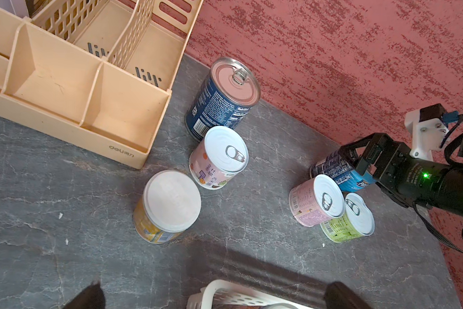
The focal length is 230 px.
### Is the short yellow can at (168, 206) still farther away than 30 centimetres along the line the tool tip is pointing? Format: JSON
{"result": false}

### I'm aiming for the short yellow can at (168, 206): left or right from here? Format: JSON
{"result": "left"}

